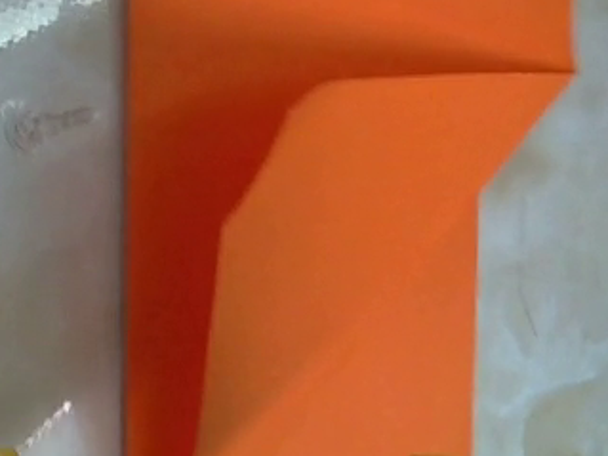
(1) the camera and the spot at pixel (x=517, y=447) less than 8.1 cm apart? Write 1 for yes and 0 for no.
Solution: 0
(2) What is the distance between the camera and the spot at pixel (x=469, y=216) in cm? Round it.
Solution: The spot at pixel (x=469, y=216) sits about 18 cm away.
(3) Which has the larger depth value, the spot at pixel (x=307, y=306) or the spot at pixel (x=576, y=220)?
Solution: I think the spot at pixel (x=576, y=220).
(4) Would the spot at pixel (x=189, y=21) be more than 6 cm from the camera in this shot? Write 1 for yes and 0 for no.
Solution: 1
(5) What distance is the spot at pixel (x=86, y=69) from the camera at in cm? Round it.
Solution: Its depth is about 11 cm.
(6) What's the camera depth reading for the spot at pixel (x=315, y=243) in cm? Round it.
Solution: It's about 14 cm away.
